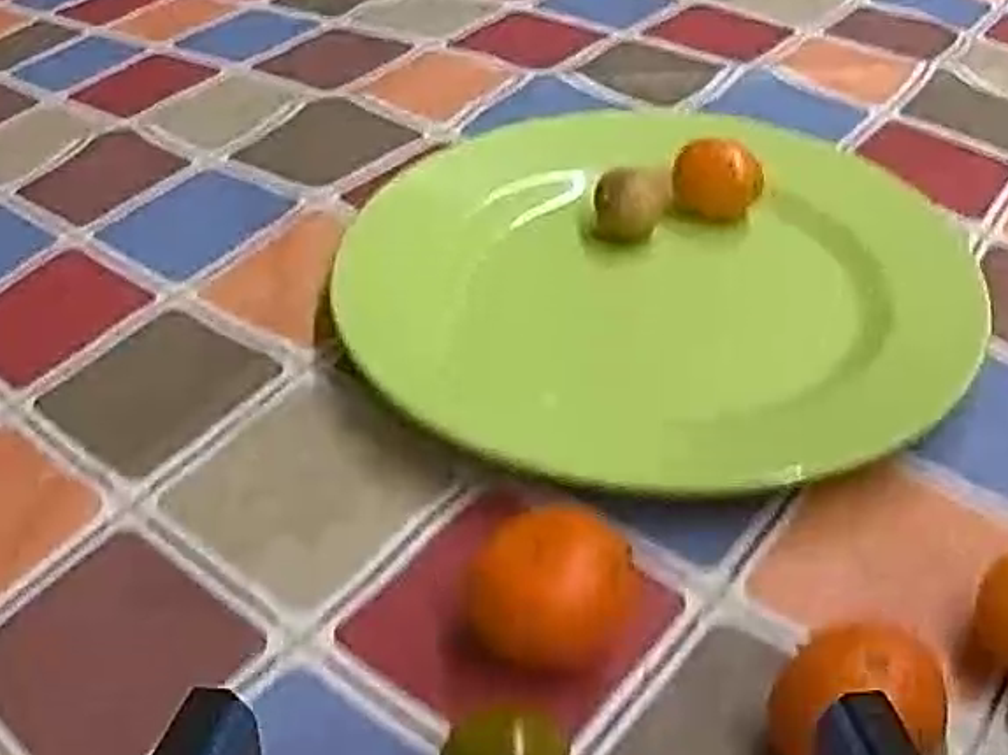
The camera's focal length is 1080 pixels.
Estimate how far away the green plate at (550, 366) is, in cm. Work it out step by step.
True span ≈ 21.6 cm
Edge pixels: (329, 281), (993, 327)
Span in the image = √((993 − 329)² + (327 − 281)²) = 666 px
Depth = focal length × true span ÷ span in the image = 1080 × 21.6 ÷ 666 = 35.0 cm
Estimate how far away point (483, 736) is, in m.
0.22
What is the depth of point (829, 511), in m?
0.29
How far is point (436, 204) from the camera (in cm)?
38.9
